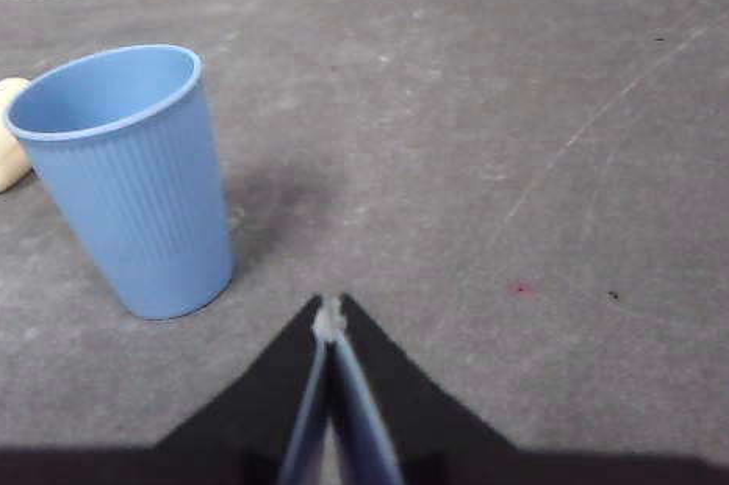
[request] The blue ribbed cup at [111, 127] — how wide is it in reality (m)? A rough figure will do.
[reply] around 0.07 m
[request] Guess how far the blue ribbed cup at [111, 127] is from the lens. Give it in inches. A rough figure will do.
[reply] around 10 in
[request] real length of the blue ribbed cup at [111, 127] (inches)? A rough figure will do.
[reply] around 5 in
